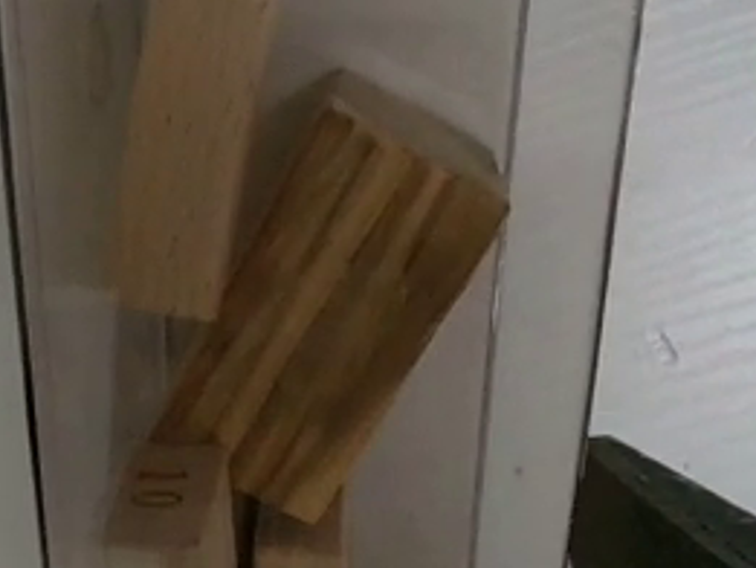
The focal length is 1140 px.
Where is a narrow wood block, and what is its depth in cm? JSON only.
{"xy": [212, 4], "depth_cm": 14.0}
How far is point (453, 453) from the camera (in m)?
0.206
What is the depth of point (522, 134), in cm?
18.0
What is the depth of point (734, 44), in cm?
17.1
